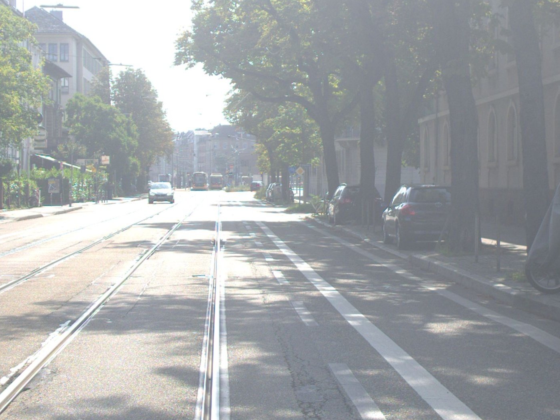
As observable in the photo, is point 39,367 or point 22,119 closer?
point 39,367

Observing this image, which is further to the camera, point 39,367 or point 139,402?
point 39,367

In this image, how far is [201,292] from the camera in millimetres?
18397

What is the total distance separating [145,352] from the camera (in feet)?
39.8

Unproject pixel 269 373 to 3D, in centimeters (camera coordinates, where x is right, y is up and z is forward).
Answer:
(-9, -129, 1092)

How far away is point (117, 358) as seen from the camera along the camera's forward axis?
1169 cm

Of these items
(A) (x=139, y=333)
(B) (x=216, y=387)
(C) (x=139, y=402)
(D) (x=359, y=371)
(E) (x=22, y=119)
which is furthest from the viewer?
(E) (x=22, y=119)

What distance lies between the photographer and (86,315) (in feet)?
50.6

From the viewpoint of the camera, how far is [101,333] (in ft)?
44.2

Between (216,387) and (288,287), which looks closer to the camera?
(216,387)

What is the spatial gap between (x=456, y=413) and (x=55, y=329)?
19.4ft

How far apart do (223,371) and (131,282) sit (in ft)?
31.3

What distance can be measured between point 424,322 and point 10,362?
17.3 feet

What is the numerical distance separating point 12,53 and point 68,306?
45600mm

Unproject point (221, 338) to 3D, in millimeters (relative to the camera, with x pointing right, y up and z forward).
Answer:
(-566, -1233, 13248)

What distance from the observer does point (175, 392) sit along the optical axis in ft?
32.5

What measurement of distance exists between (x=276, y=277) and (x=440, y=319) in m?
6.06

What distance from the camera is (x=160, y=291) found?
61.1 feet

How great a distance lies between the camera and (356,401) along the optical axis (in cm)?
953

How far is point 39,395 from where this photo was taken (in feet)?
31.9

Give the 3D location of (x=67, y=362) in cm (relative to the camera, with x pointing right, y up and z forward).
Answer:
(-175, -125, 1129)

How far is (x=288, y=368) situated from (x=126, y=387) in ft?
5.26

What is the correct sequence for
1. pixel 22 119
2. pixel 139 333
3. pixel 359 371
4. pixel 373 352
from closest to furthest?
pixel 359 371 → pixel 373 352 → pixel 139 333 → pixel 22 119
